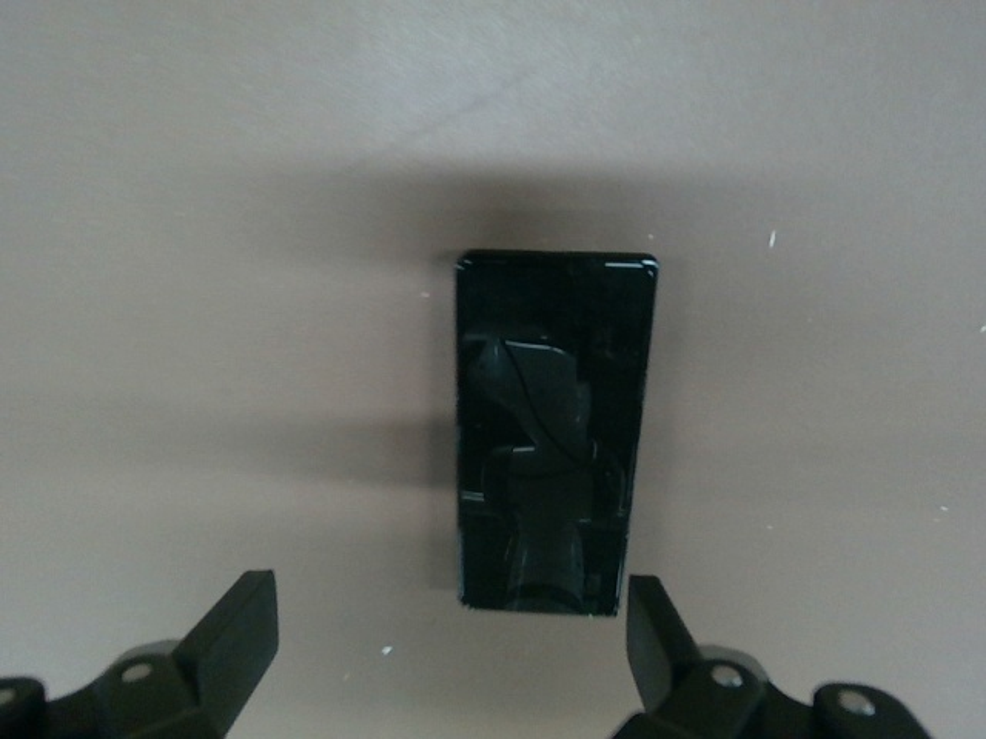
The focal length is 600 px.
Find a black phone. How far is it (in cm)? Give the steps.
Location: (552, 324)
Edges: (458, 427), (638, 435)
Span in the image = sqrt((638 - 458)^2 + (435 - 427)^2) = 180 px
Real span: about 6.8 cm
Distance = focal length * real span / span in the image = 600 * 6.8 / 180 = 22.7 cm
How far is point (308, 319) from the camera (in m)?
0.225
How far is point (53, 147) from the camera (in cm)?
20.4
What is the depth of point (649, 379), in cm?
23.0
